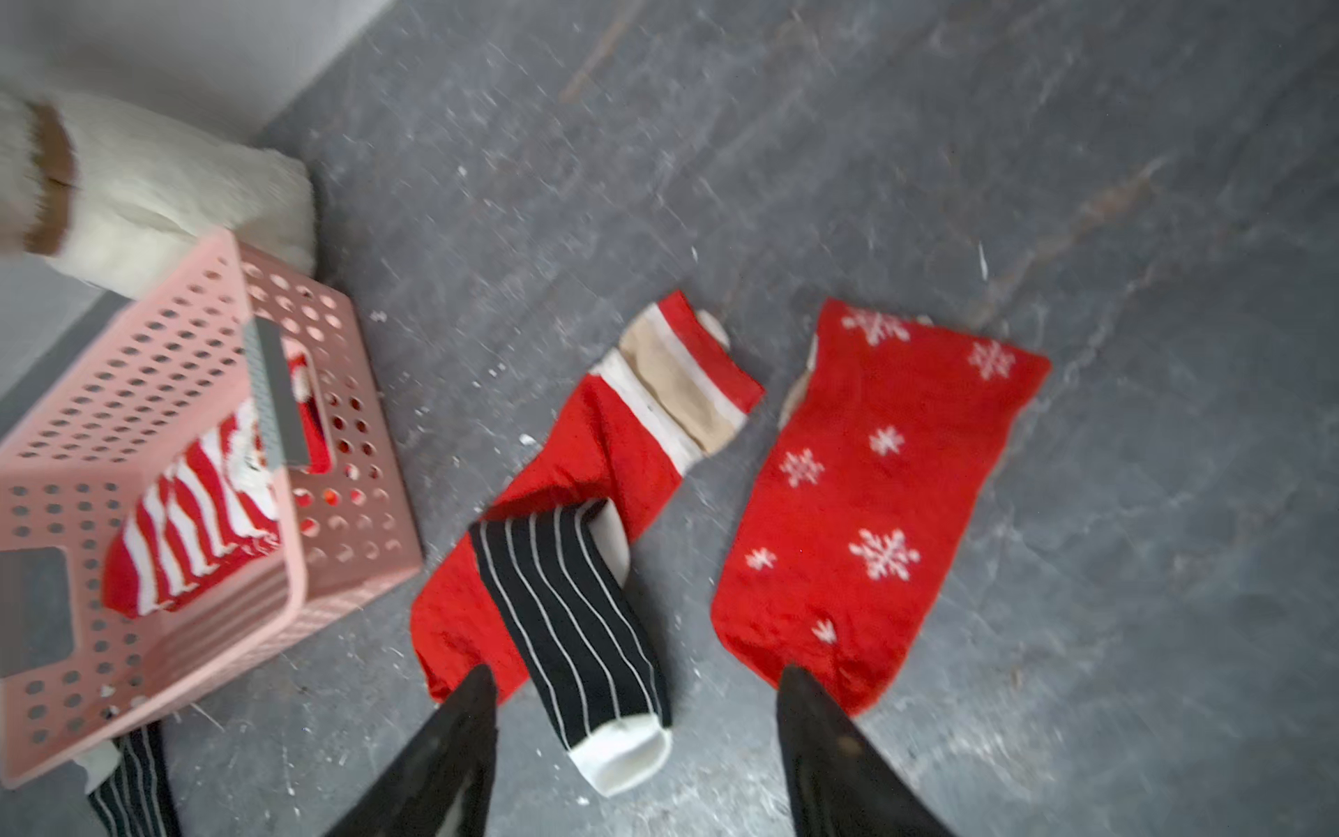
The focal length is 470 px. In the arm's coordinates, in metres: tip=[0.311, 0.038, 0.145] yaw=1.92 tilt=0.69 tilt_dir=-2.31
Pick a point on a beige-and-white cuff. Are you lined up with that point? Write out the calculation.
Beige-and-white cuff: pixel (674, 380)
Where the gripper would land, going straight down: (746, 578)
Gap right in the image ≈ -0.033 m
Gap up in the image ≈ 0.087 m
Image right, in the arm's axes = (cos(yaw), sin(yaw)) = (cos(1.92), sin(1.92)) = (-0.342, 0.940)
Image up, in the arm's axes = (-sin(yaw), cos(yaw)) = (-0.940, -0.342)
Move = gap right × image right + gap up × image up = -0.033 × (-0.342, 0.940) + 0.087 × (-0.940, -0.342) = (-0.070, -0.061) m
New position = tip + move = (0.311, 0.038) + (-0.070, -0.061) = (0.241, -0.023) m
Length of the move = √((-0.070)² + (-0.061)²) = 0.093 m
Lined up (within 0.02 m)? 0.093 ≥ 0.02, so no
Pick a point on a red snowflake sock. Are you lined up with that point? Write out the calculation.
Red snowflake sock: pixel (869, 492)
Where the gripper would land, going straight down: (746, 578)
Gap right in the image ≈ 0.051 m
Gap up in the image ≈ 0.037 m
Image right, in the arm's axes = (cos(yaw), sin(yaw)) = (cos(1.92), sin(1.92)) = (-0.342, 0.940)
Image up, in the arm's axes = (-sin(yaw), cos(yaw)) = (-0.940, -0.342)
Move = gap right × image right + gap up × image up = 0.051 × (-0.342, 0.940) + 0.037 × (-0.940, -0.342) = (-0.052, 0.035) m
New position = tip + move = (0.311, 0.038) + (-0.052, 0.035) = (0.259, 0.073) m
Length of the move = √((-0.052)² + 0.035²) = 0.063 m
Lined up (within 0.02 m)? 0.063 ≥ 0.02, so no
